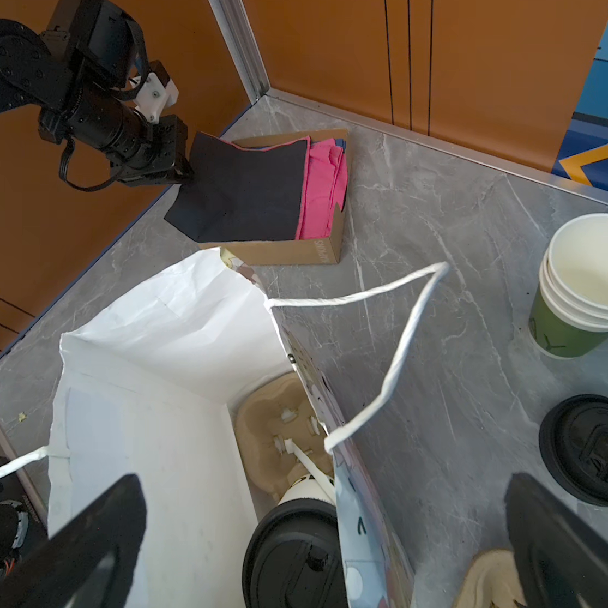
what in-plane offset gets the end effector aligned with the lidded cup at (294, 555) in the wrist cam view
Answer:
21 millimeters left / 163 millimeters down
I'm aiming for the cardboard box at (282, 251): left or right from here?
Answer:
left
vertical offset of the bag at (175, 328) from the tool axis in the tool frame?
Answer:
57 millimeters down
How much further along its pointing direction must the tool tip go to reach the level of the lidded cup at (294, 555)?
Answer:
76 millimeters
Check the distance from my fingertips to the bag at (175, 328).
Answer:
204 millimeters
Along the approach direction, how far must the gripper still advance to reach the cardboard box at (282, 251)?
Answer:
421 millimeters
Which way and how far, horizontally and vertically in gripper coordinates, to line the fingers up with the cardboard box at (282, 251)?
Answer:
64 millimeters left / 104 millimeters down
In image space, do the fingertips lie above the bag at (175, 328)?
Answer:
no
